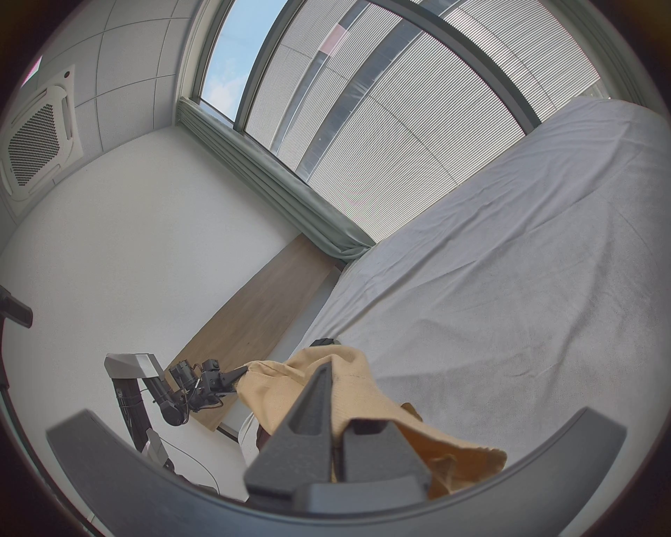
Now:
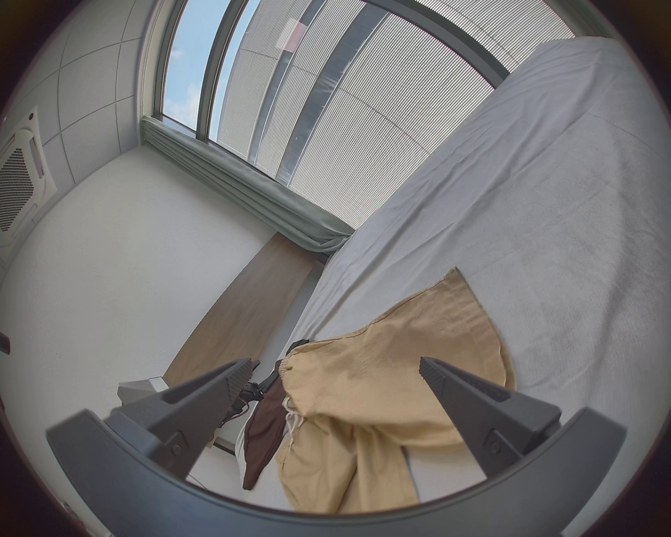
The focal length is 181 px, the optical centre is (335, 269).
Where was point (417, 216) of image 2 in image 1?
[444, 245]
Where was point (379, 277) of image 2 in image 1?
[406, 293]
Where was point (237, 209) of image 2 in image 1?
[265, 205]
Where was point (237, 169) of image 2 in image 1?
[272, 167]
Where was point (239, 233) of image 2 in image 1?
[265, 228]
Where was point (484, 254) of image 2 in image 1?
[496, 290]
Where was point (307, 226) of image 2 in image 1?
[331, 232]
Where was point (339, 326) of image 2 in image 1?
[365, 329]
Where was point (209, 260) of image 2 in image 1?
[234, 250]
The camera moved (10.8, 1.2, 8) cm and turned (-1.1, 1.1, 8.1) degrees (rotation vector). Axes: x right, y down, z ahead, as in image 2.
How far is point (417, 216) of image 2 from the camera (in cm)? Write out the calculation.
Match in image 1: (444, 245)
Lens distortion: too large to triangulate
Depth: about 48.1 cm
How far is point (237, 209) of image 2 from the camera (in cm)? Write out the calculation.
Match in image 1: (265, 205)
Lens distortion: too large to triangulate
Depth: about 139.6 cm
